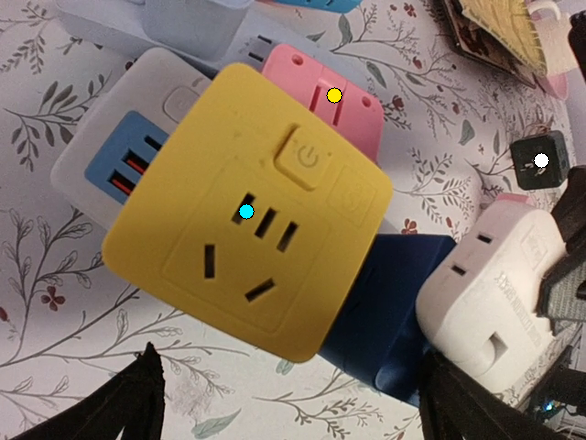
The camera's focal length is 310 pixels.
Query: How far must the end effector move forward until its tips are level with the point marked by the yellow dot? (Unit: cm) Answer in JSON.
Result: {"result_cm": 8.2}
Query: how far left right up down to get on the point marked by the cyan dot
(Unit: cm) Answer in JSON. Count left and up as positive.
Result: {"left_cm": 1.0, "up_cm": 5.8}
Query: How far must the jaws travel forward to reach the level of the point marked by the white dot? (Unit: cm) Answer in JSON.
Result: {"result_cm": 19.2}
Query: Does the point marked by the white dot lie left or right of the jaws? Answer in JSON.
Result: {"result": "right"}
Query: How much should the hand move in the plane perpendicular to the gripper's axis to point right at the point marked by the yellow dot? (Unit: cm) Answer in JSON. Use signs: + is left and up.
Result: {"left_cm": -1.9, "up_cm": 7.9}
